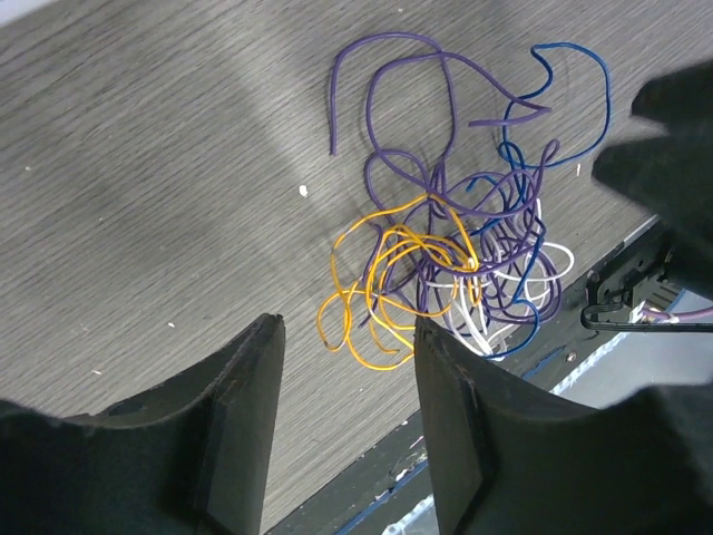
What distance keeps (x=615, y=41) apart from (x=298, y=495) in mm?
332

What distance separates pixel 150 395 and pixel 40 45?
0.113m

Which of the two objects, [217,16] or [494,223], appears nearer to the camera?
[217,16]

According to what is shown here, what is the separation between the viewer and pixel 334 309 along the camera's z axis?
0.227m

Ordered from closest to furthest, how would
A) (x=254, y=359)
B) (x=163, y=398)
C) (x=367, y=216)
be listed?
(x=163, y=398)
(x=254, y=359)
(x=367, y=216)

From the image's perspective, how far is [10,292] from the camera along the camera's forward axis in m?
0.151

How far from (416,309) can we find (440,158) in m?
0.085

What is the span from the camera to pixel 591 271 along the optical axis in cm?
33.9

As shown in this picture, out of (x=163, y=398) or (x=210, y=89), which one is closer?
(x=163, y=398)

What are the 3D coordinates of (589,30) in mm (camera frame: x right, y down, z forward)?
(122, -125, 227)

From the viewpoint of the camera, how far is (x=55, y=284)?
0.157 metres

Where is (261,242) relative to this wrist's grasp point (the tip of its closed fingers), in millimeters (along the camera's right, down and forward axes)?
(-38, -30, 40)

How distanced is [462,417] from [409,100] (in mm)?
151

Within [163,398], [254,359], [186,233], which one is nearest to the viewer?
[163,398]

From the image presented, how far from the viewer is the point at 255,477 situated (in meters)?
0.105

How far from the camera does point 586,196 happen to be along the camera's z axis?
291mm

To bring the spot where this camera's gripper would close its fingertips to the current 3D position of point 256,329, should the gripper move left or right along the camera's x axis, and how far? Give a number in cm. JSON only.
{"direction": "left", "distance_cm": 2.6}

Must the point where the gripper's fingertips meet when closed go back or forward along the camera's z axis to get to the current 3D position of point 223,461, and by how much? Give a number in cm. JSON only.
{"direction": "back", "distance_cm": 7.0}

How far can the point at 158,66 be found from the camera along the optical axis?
0.142 m

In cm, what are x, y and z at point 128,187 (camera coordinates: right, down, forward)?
(-8.1, -2.9, 15.4)

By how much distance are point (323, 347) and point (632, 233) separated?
10.60 inches

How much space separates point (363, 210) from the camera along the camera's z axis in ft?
0.683

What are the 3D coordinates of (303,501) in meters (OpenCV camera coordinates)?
(-0.036, 0.154, 0.290)

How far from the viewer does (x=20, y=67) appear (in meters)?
0.126

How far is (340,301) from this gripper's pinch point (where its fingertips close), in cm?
7.8

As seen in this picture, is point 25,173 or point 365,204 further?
point 365,204

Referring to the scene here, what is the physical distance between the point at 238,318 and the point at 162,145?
0.083 metres
